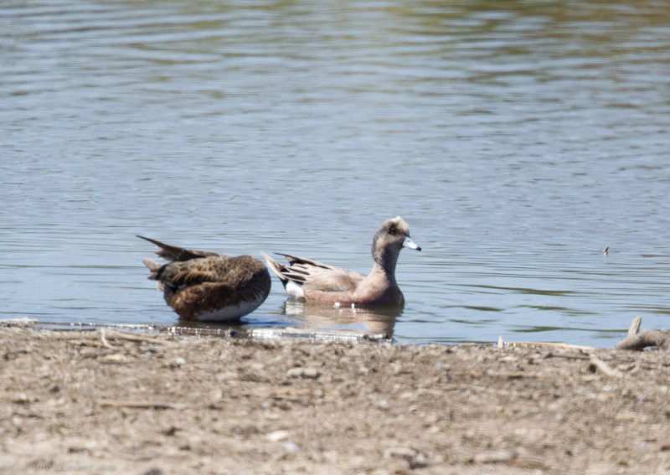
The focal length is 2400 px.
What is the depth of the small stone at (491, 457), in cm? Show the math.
Opposite edges: (473, 458), (515, 455)
Real size ≈ 19.5 cm
Size in pixels = √((515 - 473)² + (458 - 455)²) = 42 px
Depth = focal length × real size / size in pixels = 2400 × 19.5 / 42 = 1114.3 cm
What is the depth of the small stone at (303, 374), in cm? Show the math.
Opposite edges: (286, 371), (320, 374)
Real size ≈ 19.1 cm
Size in pixels = √((320 - 286)² + (374 - 371)²) = 34 px
Depth = focal length × real size / size in pixels = 2400 × 19.1 / 34 = 1348.2 cm
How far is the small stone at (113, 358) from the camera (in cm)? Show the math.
Opposite edges: (101, 359), (128, 359)
Real size ≈ 16.0 cm
Size in pixels = 128 - 101 = 27 px
Depth = focal length × real size / size in pixels = 2400 × 16.0 / 27 = 1422.2 cm
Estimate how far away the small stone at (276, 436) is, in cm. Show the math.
Opposite edges: (266, 438), (288, 433)
Real size ≈ 10.9 cm
Size in pixels = √((288 - 266)² + (438 - 433)²) = 23 px
Depth = focal length × real size / size in pixels = 2400 × 10.9 / 23 = 1137.4 cm
